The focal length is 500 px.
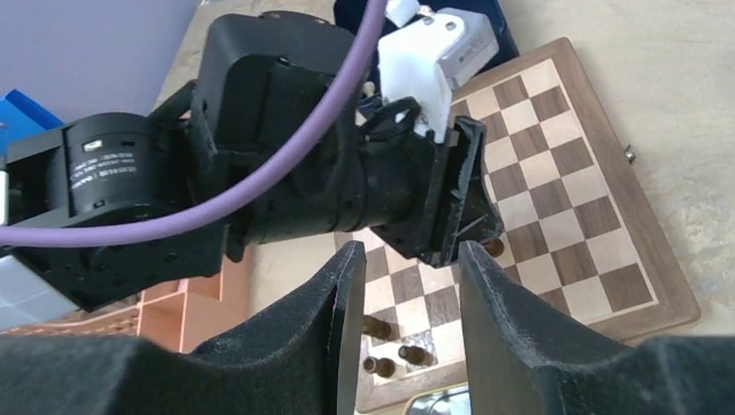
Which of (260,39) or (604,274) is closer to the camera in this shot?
(260,39)

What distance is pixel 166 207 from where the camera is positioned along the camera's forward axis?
0.720 ft

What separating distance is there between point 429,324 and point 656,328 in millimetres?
179

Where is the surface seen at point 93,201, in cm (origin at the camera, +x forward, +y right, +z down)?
(21.1, -10.9, -0.2)

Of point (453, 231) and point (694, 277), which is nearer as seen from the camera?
point (453, 231)

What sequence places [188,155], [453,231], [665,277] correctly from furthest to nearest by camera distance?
[665,277] > [453,231] > [188,155]

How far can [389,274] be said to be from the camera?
47.3cm

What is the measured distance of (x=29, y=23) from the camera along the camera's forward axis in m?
0.738

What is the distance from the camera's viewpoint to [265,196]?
25.4cm

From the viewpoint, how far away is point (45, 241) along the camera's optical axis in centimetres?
19.8

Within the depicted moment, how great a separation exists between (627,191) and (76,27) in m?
0.806

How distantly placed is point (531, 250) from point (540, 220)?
0.089 feet

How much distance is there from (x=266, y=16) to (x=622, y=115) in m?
0.349

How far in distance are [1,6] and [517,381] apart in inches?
34.46

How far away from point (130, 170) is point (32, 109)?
1.555 ft

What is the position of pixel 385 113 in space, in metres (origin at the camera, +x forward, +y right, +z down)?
(0.289, 0.011, -0.054)

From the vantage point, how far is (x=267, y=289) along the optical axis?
577mm

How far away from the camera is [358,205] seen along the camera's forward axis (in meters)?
0.287

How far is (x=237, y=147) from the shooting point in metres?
0.230

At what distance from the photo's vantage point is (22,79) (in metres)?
0.734

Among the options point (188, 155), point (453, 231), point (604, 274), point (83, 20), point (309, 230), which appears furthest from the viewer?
point (83, 20)

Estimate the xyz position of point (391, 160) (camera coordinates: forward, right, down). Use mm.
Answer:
(299, 15, -28)

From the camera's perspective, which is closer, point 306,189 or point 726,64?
point 306,189
